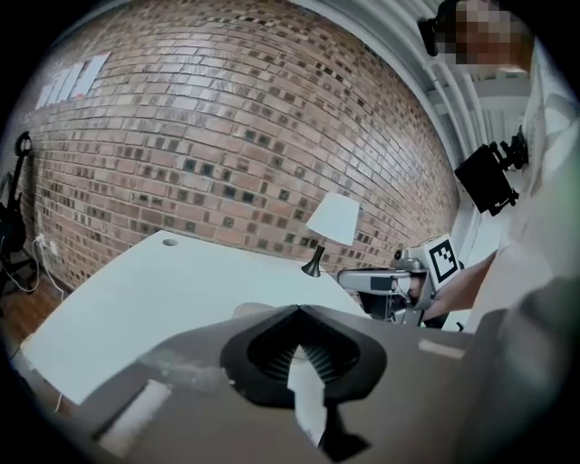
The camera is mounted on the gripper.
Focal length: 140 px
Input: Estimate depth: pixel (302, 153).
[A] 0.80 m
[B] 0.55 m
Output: [B]
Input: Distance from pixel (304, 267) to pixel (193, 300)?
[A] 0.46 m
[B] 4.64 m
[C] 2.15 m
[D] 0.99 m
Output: [A]
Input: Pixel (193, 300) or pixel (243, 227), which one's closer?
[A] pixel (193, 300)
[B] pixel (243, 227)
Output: [A]
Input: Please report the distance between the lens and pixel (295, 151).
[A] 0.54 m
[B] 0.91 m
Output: [A]
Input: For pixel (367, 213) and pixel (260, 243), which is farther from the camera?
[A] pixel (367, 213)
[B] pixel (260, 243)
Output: [A]
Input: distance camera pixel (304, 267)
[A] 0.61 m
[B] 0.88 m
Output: [A]
